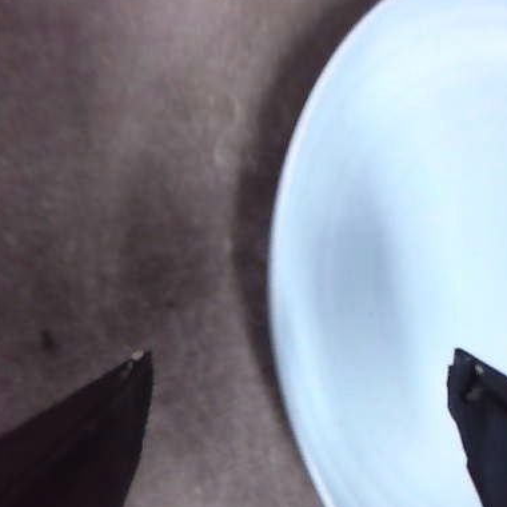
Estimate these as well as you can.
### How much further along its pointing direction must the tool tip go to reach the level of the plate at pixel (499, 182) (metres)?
The plate at pixel (499, 182) is 0.077 m ahead.

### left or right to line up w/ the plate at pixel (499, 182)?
Pretty sure it's right.

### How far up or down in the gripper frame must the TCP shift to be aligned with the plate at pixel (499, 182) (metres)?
You'd move 0.023 m up.

